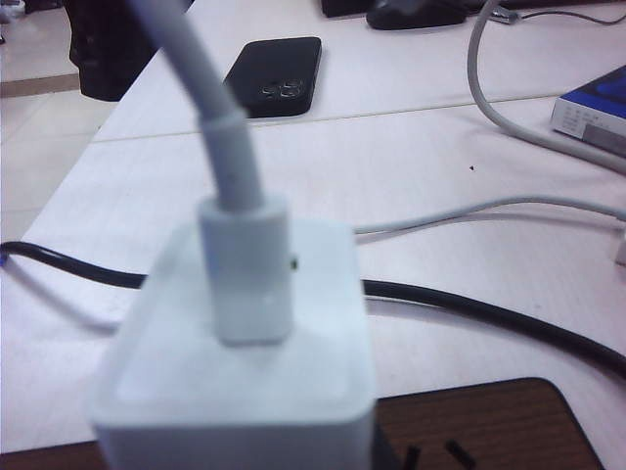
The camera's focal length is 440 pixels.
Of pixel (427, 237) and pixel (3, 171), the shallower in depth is pixel (427, 237).
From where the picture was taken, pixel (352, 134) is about 33.9cm away.
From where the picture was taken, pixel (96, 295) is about 23.3cm away.
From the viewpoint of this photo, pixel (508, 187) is 26.9cm away.
